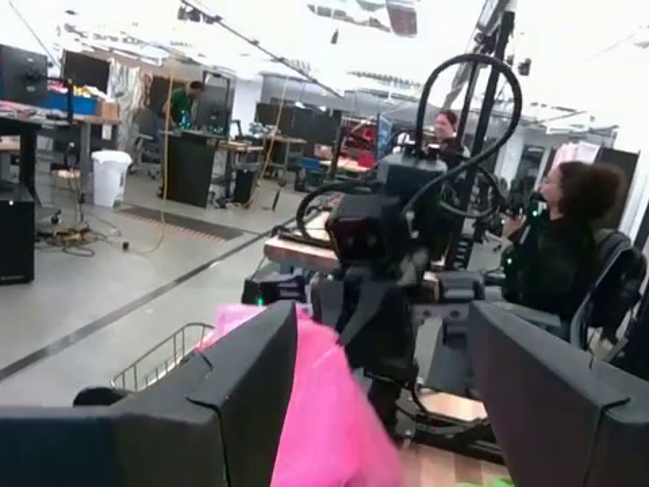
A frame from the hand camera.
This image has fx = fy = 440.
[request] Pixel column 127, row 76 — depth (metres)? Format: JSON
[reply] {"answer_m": 5.469}
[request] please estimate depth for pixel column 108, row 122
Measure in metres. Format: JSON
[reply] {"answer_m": 5.211}
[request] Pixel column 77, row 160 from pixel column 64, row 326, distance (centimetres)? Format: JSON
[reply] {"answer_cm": 302.4}
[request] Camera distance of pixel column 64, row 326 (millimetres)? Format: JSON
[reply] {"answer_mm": 2622}
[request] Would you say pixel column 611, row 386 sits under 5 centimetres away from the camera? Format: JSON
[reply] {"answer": false}
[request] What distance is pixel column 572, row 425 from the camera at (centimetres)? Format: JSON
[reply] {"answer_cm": 6.2}
